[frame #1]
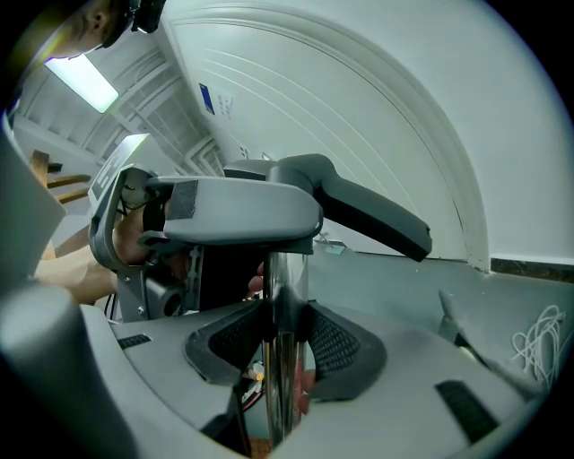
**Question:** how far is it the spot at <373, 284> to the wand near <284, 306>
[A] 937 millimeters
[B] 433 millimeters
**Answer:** [A] 937 millimeters

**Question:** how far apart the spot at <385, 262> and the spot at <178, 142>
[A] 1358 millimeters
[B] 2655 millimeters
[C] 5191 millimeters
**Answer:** [B] 2655 millimeters

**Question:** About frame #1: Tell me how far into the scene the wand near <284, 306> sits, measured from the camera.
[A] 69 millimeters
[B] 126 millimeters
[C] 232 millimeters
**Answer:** [A] 69 millimeters

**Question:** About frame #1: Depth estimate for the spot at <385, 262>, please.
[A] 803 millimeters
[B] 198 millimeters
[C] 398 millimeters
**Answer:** [A] 803 millimeters

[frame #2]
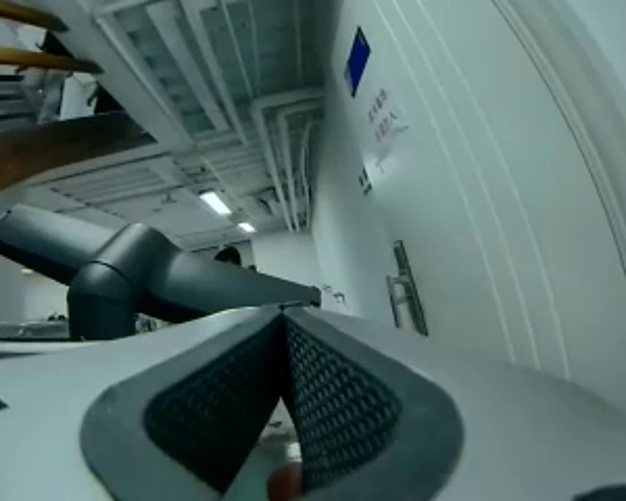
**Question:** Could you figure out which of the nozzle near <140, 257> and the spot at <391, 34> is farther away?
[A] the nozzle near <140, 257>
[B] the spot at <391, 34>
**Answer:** [B] the spot at <391, 34>

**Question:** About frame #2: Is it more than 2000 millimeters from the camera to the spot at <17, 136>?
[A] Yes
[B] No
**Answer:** [B] No

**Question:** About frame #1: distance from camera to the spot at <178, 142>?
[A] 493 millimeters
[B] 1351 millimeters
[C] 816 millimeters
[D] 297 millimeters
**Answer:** [B] 1351 millimeters

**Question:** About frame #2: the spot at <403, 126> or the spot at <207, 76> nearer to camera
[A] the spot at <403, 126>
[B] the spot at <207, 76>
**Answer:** [A] the spot at <403, 126>

